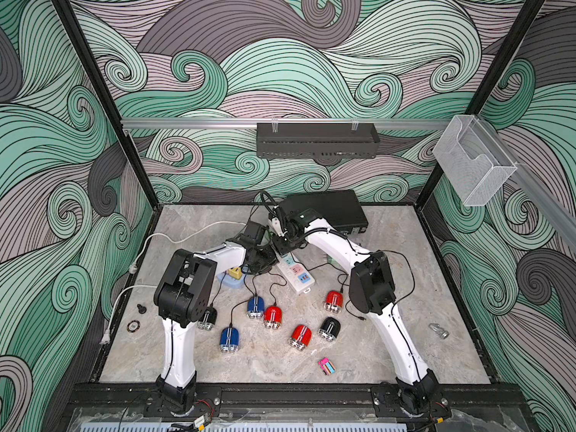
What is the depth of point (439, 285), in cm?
98.2
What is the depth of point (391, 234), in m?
1.133
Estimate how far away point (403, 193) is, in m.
1.250
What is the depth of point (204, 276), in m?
0.547
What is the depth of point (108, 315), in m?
0.937
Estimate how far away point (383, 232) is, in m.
1.138
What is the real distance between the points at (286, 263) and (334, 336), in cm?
29.2
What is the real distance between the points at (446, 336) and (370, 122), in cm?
72.8
